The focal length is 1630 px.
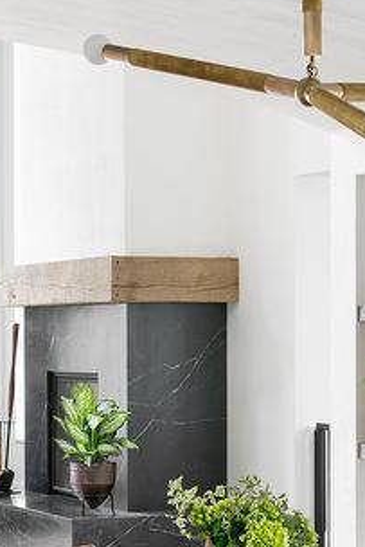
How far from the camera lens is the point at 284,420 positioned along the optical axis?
8996 mm

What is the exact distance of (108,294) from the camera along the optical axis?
9.12 metres

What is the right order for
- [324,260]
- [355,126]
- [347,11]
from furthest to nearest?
[324,260] → [347,11] → [355,126]

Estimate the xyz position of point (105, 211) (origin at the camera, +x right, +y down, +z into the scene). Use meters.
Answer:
(-0.46, -0.36, 9.62)

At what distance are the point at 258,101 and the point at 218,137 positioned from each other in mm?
1238

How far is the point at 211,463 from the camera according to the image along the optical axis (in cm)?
945

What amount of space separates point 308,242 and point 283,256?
18 centimetres

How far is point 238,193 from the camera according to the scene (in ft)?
31.2

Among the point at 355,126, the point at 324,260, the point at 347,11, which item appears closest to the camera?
the point at 355,126

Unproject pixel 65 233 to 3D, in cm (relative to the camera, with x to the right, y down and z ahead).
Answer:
(-74, -25, 1028)

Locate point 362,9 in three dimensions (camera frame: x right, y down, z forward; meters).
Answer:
(0.64, -0.94, 5.88)

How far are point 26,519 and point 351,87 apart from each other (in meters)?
6.40

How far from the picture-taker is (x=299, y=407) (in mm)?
8944

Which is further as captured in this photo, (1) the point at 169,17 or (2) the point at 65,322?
(2) the point at 65,322

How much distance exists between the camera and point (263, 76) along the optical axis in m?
3.62

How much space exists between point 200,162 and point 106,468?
6.20 ft

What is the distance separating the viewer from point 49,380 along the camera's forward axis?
34.2ft

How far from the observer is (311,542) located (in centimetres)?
359

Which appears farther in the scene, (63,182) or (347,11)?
(63,182)

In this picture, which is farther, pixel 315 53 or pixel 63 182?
pixel 63 182

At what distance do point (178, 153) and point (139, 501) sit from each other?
2024mm

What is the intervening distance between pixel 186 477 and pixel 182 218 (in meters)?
1.50

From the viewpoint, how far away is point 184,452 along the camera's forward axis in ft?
30.7
